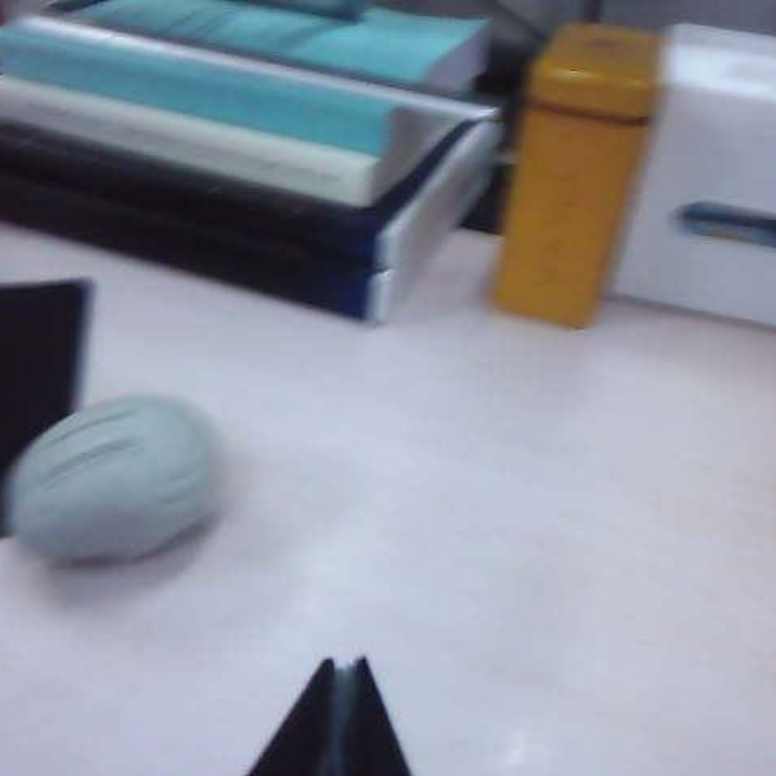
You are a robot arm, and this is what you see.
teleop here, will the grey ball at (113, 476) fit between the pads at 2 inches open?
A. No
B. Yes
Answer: A. No
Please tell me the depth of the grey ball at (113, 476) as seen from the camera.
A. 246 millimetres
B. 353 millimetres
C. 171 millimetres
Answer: A. 246 millimetres
